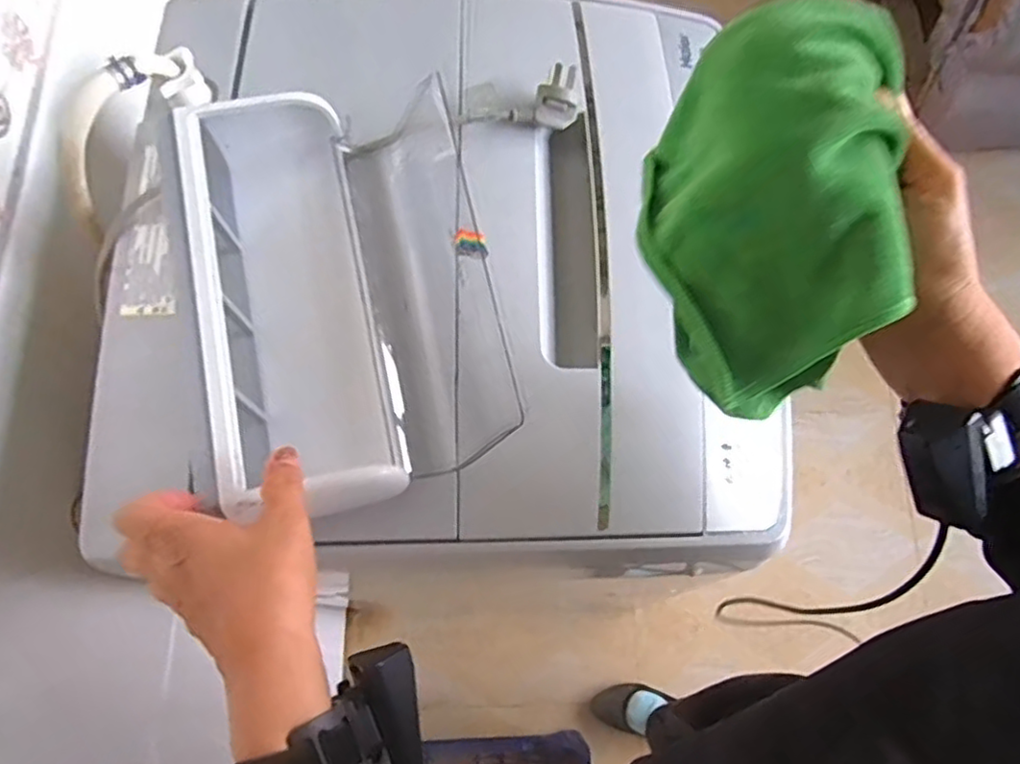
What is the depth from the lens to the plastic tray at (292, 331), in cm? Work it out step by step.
Edges: (262, 98), (319, 518)
Actual span parallel to the image plane ≈ 29.9 cm
Apparent span = √((319 − 262)² + (518 − 98)²) = 424 px
Focal length ≈ 650 px
Distance = focal length × actual span ÷ apparent span = 650 × 29.9 ÷ 424 = 45.8 cm
